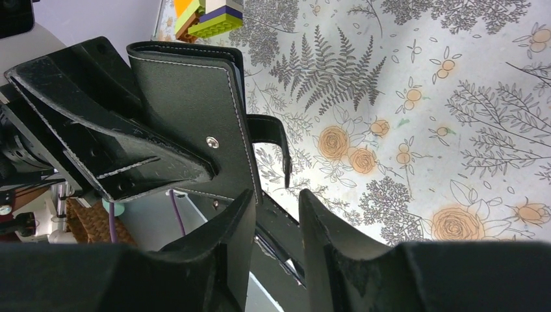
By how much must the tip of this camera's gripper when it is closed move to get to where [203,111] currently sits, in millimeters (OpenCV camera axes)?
(-40, -44, 2)

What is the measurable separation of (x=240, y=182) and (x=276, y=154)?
0.681 ft

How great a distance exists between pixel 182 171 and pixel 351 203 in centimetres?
20.1

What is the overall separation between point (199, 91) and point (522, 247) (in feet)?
0.46

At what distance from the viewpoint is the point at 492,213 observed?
23.2 cm

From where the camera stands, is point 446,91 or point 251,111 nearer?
point 446,91

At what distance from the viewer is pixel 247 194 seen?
13.2 cm

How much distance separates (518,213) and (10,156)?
0.41 meters

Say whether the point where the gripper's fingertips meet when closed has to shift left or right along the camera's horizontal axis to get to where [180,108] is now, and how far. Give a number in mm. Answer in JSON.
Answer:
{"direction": "left", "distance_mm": 54}

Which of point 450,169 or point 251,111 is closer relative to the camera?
point 450,169

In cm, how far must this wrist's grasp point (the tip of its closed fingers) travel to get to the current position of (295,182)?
21.7

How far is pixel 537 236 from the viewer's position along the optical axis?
0.21m

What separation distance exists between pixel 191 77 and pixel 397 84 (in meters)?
0.21

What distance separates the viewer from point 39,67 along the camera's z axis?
0.521 ft

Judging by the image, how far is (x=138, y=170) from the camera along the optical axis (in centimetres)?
19.2

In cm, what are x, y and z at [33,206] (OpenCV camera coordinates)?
(-102.0, 19.6, 115.7)

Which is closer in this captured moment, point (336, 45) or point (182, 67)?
point (182, 67)

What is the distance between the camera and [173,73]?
143 mm

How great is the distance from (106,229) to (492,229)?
75.5 centimetres

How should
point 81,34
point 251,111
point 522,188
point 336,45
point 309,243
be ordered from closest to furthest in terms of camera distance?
point 309,243 < point 522,188 < point 336,45 < point 251,111 < point 81,34

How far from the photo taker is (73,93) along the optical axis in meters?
0.17

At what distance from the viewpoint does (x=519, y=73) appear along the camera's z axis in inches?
8.51

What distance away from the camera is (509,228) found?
225mm

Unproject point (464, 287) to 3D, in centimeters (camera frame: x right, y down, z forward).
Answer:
(2.0, 1.4, 3.0)

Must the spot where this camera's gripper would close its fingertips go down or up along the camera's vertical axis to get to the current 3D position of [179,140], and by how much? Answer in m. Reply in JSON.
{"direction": "up", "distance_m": 0.030}

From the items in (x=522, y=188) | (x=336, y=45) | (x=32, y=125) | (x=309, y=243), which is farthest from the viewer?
(x=336, y=45)

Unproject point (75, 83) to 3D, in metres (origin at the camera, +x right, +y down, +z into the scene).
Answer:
(-0.134, -0.050, 0.185)
